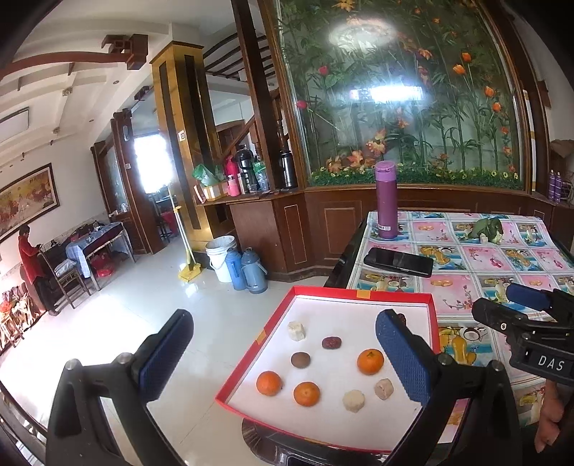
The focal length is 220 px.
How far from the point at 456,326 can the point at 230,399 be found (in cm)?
37.6

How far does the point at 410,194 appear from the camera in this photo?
1.233 metres

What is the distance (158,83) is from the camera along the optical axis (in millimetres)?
1565

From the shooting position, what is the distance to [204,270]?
2344mm

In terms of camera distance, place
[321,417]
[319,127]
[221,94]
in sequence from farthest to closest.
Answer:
1. [221,94]
2. [319,127]
3. [321,417]

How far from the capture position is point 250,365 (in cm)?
28.9

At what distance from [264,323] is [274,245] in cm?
61.4

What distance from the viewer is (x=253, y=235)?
1.799 meters

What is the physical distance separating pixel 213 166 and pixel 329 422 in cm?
225.4

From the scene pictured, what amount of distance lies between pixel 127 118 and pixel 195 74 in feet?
5.971

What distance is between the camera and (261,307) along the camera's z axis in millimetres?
1628

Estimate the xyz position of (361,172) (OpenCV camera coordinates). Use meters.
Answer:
(0.536, -0.512, 1.397)

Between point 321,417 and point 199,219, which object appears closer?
point 321,417

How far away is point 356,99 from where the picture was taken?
3.895 ft

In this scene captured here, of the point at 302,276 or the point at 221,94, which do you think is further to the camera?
the point at 221,94

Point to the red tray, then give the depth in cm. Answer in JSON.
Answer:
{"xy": [362, 294], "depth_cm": 36.7}

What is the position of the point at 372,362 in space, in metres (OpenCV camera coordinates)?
(0.111, 0.143, 0.231)

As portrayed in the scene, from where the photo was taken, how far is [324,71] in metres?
1.165
